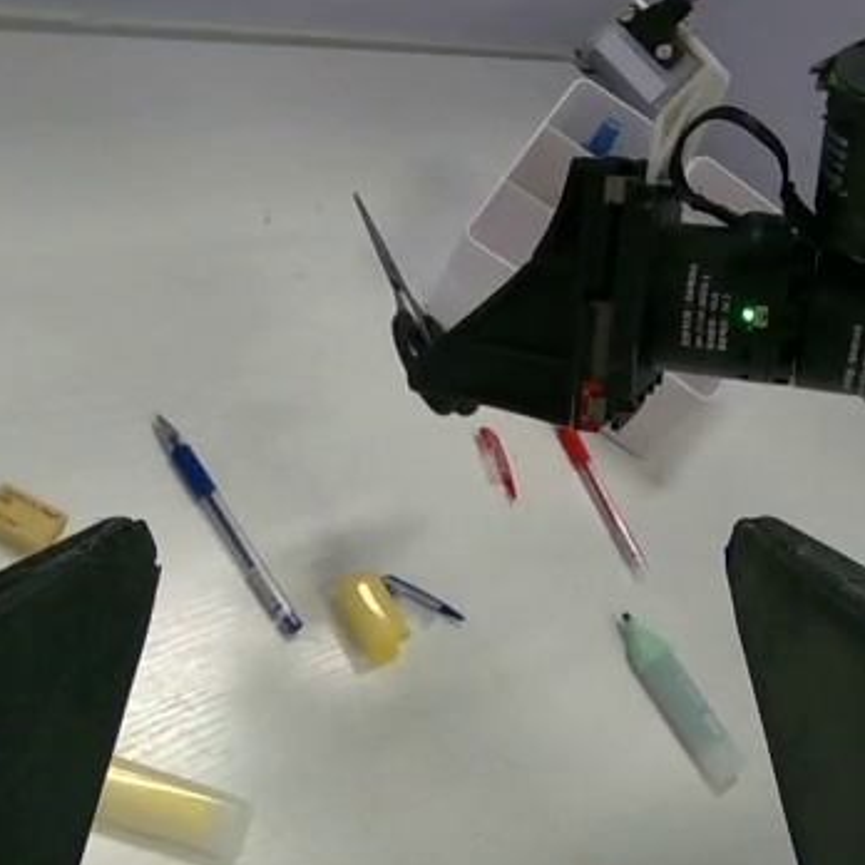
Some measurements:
The left/right gap between the gripper fingers and the blue pen near column 185, row 458 measures 5.5 inches to the left.
Measured along the approach axis, the fingertips are short of the blue pen near column 185, row 458 by 8.4 inches.
